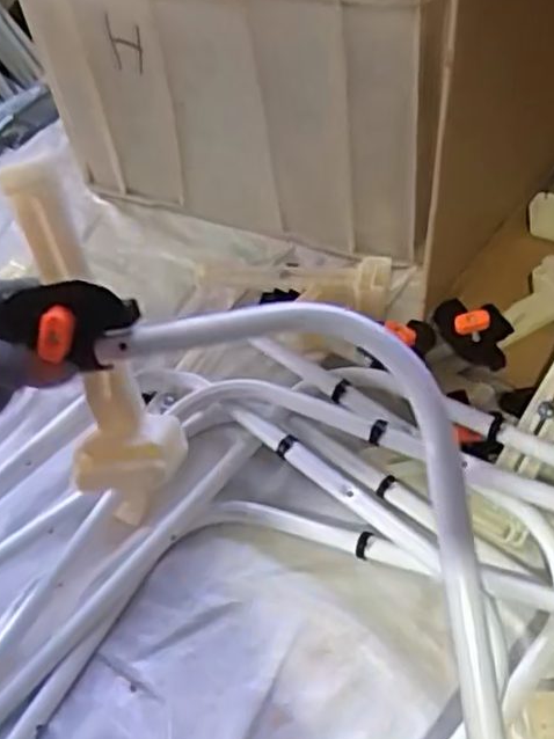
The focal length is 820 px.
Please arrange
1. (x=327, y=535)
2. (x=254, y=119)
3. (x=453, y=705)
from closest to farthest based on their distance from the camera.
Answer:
(x=453, y=705)
(x=327, y=535)
(x=254, y=119)

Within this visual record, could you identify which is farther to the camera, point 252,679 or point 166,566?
point 166,566

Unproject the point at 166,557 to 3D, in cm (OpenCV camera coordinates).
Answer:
(-9.1, 15.5, 67.8)

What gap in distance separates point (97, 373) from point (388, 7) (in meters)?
0.440

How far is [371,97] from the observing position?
799 millimetres

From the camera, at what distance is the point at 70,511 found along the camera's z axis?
25.21 inches

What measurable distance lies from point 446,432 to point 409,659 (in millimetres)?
291

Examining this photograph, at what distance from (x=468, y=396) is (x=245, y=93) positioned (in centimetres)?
37.4

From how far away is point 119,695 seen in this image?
0.609 metres

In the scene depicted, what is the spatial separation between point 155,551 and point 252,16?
1.602ft

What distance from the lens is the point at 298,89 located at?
80.4 centimetres

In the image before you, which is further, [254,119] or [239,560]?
[254,119]

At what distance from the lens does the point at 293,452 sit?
2.197 ft

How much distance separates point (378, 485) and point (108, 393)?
0.909 ft

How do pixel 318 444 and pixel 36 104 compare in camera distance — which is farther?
pixel 36 104

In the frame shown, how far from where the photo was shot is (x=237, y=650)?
627mm

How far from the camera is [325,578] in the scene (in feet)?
2.178

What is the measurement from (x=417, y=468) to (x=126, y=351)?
0.341 m

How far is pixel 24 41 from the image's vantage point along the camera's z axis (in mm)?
1441

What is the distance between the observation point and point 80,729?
59.7 centimetres

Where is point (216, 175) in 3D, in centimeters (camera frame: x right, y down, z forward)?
(-7.0, -22.3, 93.0)

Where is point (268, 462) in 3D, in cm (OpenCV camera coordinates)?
(-0.8, 8.1, 72.2)

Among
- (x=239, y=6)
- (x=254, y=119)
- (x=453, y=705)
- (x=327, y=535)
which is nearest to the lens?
(x=453, y=705)
